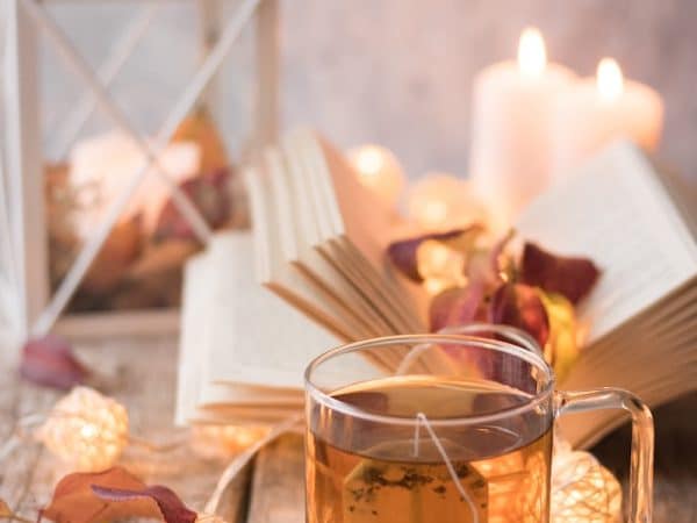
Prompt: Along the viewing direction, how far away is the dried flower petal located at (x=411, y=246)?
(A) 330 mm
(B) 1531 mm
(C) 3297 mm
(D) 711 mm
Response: (D)

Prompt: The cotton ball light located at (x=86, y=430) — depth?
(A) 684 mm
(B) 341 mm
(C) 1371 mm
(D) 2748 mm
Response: (A)

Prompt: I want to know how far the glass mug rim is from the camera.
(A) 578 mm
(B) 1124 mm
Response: (A)

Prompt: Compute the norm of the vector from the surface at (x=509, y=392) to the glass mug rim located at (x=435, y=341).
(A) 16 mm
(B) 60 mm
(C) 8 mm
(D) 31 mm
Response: (D)

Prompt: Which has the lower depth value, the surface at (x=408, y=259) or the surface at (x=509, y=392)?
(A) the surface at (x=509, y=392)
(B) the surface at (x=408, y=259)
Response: (A)

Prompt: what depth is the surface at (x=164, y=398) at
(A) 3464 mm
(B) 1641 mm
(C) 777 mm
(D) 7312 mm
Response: (C)

